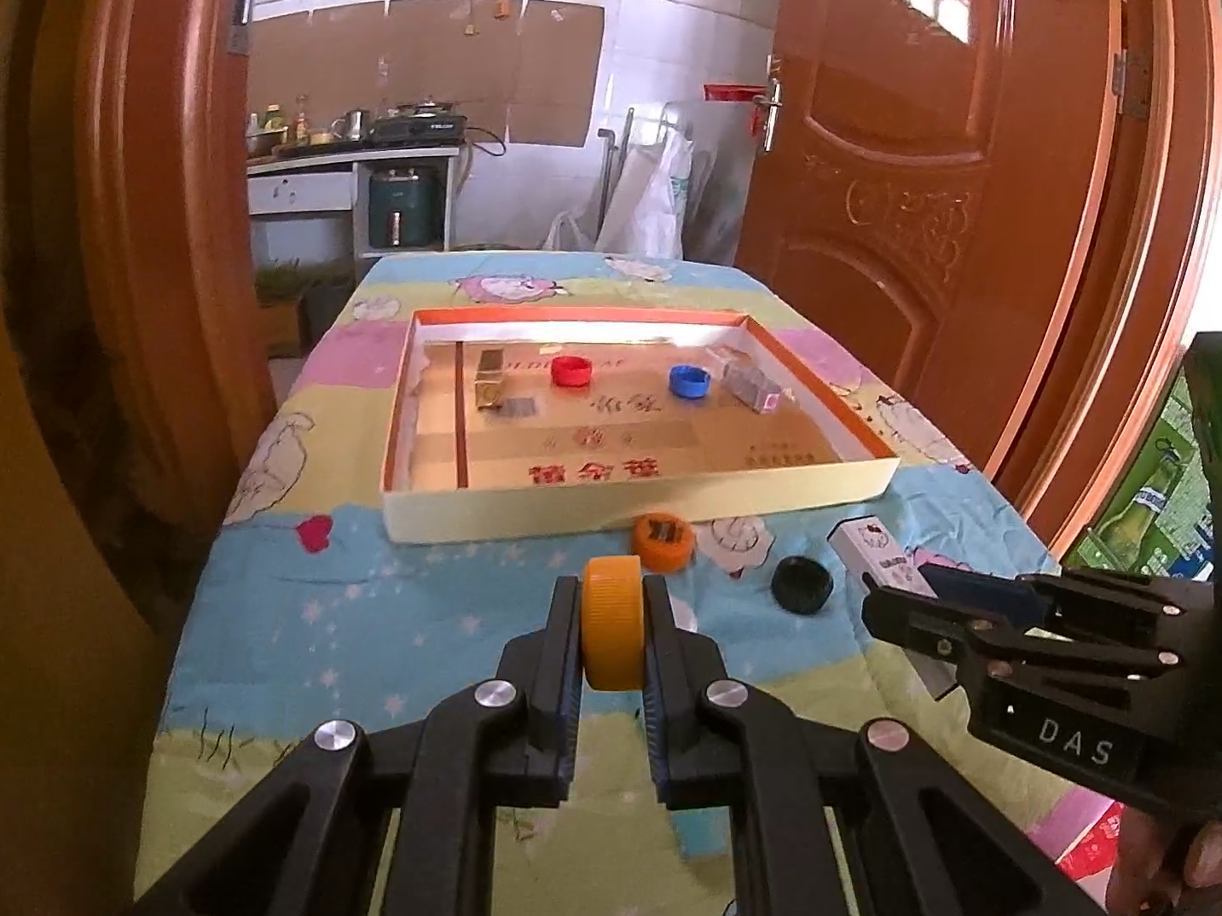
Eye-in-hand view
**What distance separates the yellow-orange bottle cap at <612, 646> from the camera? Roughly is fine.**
10 cm

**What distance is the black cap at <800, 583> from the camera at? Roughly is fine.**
24 cm

